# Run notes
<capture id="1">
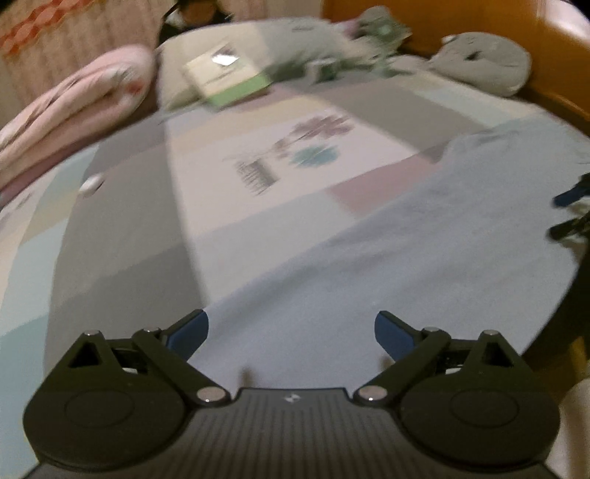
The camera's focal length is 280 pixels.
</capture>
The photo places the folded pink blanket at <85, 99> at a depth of 58.8 centimeters.
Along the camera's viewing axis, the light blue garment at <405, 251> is 24.8 centimeters out.
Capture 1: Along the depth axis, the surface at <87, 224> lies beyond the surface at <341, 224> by 8.0 centimeters.
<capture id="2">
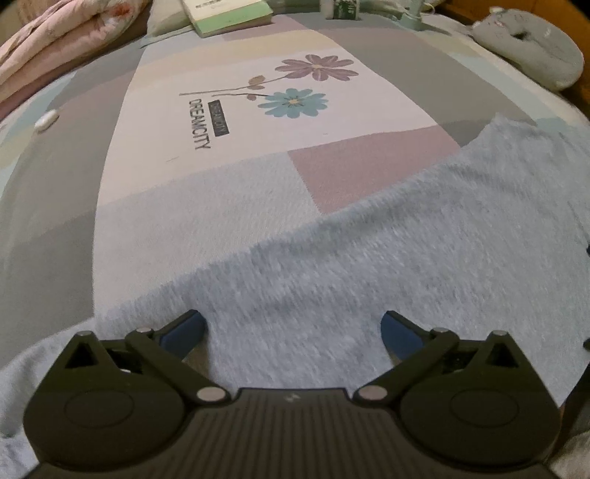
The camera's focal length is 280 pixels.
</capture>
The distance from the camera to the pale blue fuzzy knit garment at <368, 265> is 16.0 centimeters.
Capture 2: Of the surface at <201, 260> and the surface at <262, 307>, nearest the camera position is the surface at <262, 307>.
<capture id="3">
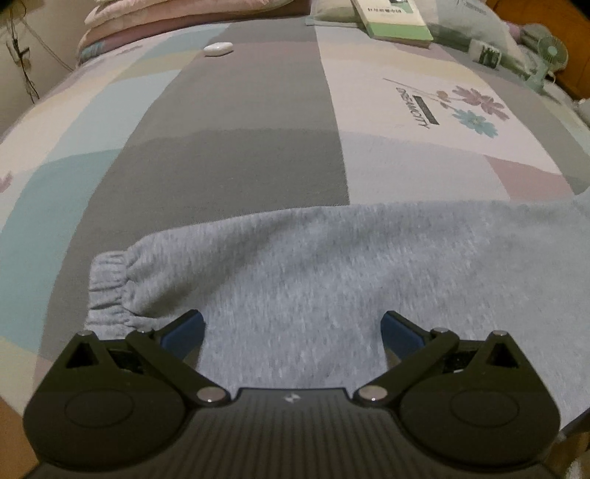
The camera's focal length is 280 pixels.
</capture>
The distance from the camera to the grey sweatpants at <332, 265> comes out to 16.4 centimeters.
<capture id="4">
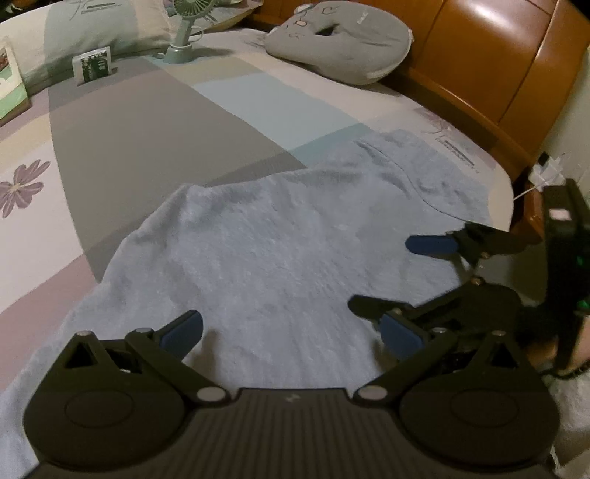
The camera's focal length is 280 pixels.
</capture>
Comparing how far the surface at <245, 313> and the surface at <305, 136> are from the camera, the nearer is the surface at <245, 313>.
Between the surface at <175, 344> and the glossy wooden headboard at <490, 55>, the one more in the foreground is the surface at <175, 344>.
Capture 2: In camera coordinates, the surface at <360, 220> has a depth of 17.3 centimeters.
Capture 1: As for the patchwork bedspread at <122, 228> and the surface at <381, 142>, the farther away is the surface at <381, 142>.
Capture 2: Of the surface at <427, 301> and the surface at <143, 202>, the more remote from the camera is the surface at <143, 202>.
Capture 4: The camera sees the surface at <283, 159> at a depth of 30.3 centimeters.
